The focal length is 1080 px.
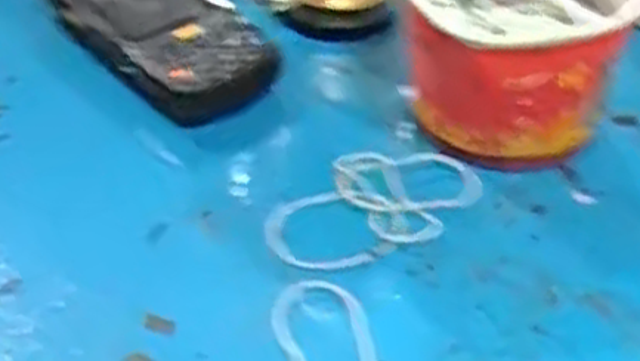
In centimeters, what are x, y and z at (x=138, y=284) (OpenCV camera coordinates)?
(-7.8, 4.5, 46.6)

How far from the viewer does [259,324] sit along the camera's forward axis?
1.465 feet

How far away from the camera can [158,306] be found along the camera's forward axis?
45.9cm

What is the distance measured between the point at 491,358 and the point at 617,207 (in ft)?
0.390

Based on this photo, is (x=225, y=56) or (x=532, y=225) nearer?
(x=532, y=225)

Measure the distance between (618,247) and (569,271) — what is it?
30 mm

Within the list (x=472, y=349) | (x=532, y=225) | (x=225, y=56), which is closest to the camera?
(x=472, y=349)

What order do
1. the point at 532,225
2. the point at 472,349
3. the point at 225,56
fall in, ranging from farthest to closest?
the point at 225,56 → the point at 532,225 → the point at 472,349

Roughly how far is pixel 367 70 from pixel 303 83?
3.7 cm

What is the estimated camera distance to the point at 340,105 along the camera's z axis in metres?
0.597

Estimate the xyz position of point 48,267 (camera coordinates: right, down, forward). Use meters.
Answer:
(-0.119, 0.038, 0.475)

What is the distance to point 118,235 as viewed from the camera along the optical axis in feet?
1.591

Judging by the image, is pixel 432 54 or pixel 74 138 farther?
pixel 74 138

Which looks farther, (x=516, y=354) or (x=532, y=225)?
(x=532, y=225)

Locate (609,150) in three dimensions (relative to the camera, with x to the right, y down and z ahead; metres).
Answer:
(0.148, -0.016, 0.543)

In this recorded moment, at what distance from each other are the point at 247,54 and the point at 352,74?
0.233ft

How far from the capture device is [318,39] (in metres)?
0.613

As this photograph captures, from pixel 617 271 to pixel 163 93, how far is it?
9.36 inches

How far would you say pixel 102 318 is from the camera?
1.482ft

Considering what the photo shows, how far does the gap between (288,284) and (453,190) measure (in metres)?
0.103

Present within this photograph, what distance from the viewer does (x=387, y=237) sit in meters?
0.491

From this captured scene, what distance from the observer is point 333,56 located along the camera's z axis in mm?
610

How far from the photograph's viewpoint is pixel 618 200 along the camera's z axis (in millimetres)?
518
